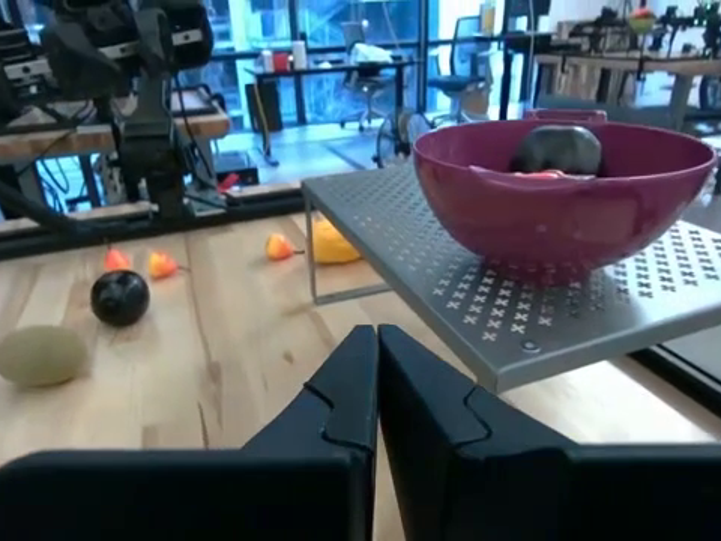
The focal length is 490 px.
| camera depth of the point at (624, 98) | 339.4 cm |
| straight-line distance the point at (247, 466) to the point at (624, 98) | 399.3 cm |
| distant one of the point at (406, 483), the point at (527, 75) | The point at (527, 75) |
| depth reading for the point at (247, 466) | 3.4 cm |
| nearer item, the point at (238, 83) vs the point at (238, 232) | The point at (238, 232) |
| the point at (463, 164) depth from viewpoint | 32.8 cm |
